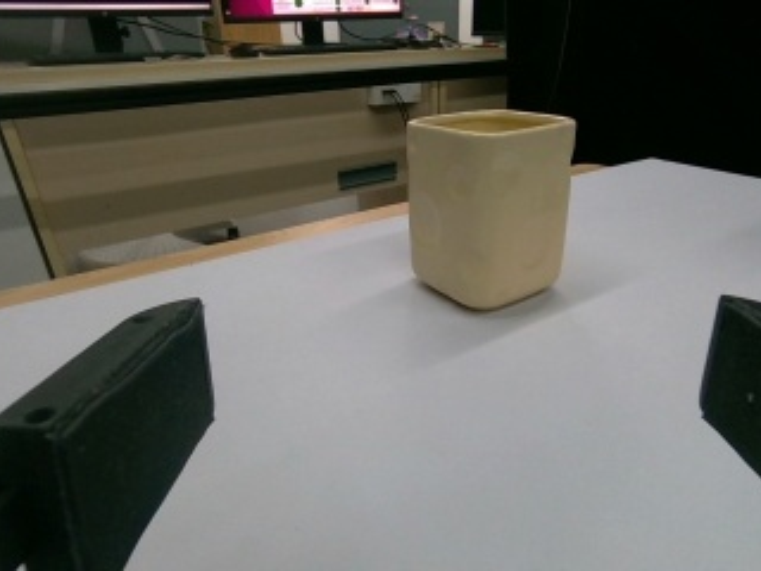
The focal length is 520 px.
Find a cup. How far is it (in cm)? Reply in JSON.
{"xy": [488, 158], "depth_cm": 27.5}
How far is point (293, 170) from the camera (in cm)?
152.5
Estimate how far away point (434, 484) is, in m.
0.201
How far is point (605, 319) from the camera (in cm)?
31.2
